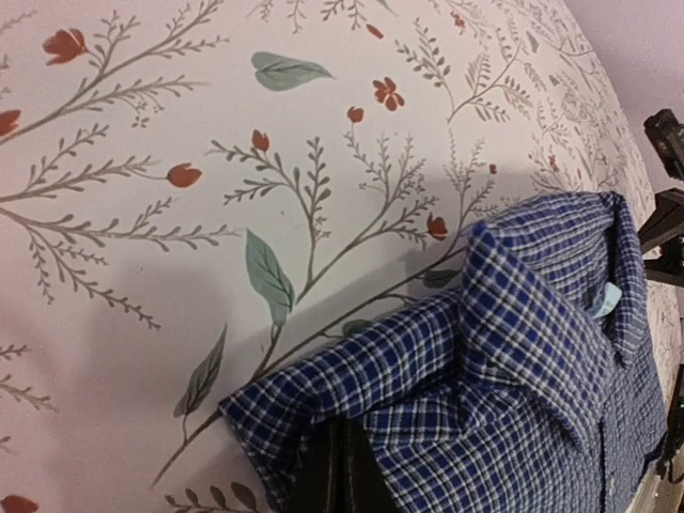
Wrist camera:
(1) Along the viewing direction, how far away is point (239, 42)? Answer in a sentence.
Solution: From the viewpoint of this photo, point (239, 42) is 4.5 inches away.
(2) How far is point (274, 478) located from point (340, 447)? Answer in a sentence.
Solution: Taking depth into account, point (274, 478) and point (340, 447) are 1.1 inches apart.
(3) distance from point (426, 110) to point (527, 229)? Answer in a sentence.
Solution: Point (426, 110) and point (527, 229) are 2.9 inches apart.
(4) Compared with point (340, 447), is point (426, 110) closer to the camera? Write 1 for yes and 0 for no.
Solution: 0
